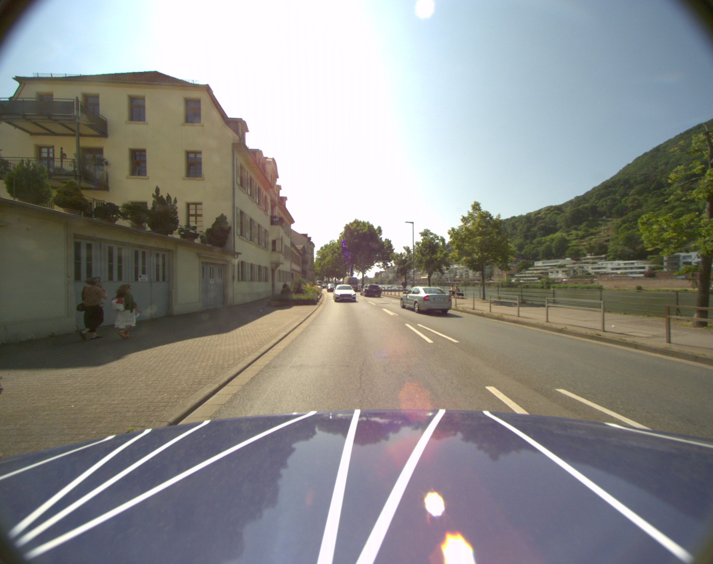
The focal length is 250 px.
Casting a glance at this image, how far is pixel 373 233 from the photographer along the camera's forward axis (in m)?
50.1

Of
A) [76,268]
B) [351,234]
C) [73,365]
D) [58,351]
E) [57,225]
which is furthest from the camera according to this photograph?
[351,234]

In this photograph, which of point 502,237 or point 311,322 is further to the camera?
point 502,237

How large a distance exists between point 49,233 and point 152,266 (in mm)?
3751

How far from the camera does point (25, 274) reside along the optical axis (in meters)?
6.77

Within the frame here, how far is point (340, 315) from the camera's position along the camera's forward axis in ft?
42.9

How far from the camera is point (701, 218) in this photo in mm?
7731

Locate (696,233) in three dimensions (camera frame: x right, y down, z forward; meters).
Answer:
(11.02, -1.68, 8.15)

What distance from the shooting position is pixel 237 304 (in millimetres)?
17673

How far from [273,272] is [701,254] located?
2959 centimetres

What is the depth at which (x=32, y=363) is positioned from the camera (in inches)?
215

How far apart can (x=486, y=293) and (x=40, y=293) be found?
79.9ft

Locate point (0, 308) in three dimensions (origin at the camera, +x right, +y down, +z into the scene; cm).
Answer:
(-918, 59, 642)

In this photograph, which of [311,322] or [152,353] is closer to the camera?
[152,353]

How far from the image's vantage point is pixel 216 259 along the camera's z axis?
14.8 meters

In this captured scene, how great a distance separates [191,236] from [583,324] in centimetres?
1903

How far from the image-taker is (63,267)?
7.73m

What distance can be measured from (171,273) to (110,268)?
8.50ft

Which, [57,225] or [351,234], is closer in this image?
[57,225]

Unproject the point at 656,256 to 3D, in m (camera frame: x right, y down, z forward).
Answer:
(10.76, -1.01, 9.03)

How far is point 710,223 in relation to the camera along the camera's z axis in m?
7.59

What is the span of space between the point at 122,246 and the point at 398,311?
13891mm

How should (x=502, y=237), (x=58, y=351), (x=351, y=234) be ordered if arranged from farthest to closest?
(x=351, y=234), (x=502, y=237), (x=58, y=351)
